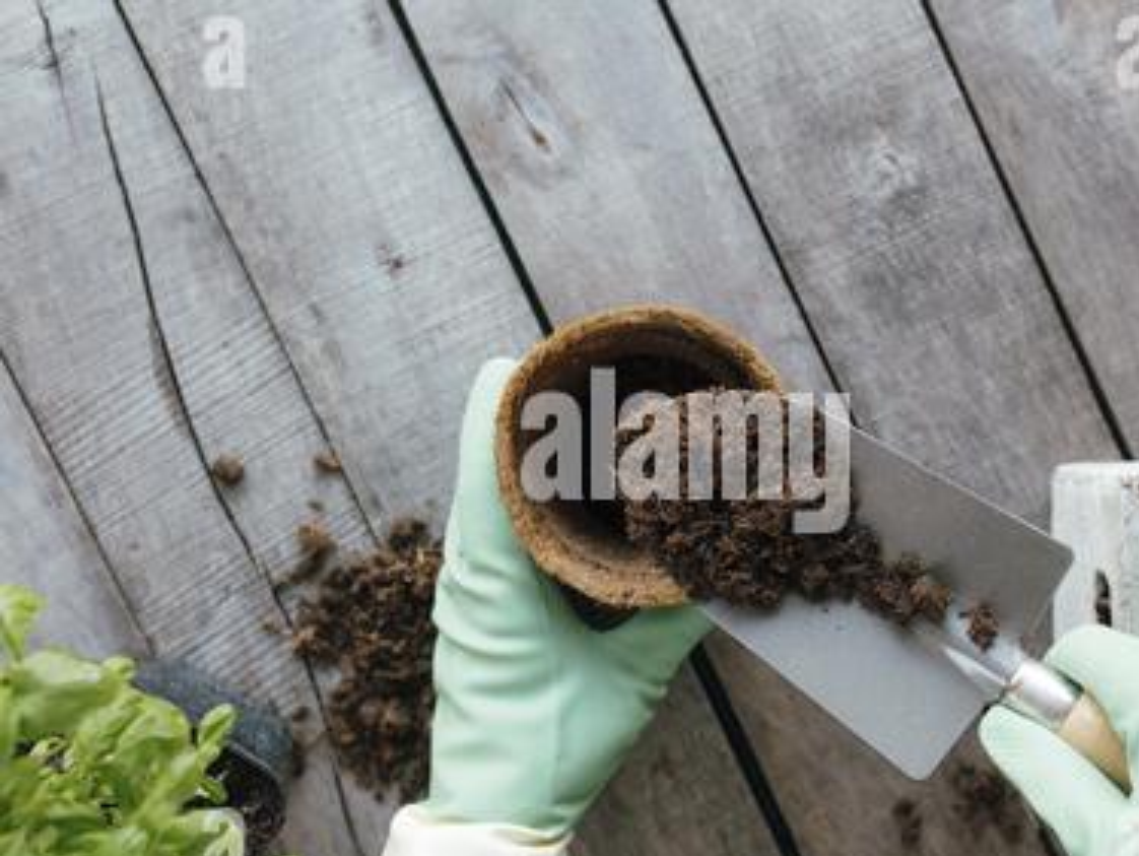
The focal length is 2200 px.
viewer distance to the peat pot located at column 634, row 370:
76.2 centimeters
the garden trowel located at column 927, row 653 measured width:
8.8 centimeters
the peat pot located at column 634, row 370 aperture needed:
9.8 centimeters
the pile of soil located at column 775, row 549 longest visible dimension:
13.8 centimeters
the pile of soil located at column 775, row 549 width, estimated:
6.6 centimeters
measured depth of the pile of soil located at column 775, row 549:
72.0 centimeters
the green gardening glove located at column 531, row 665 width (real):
10.0 centimeters
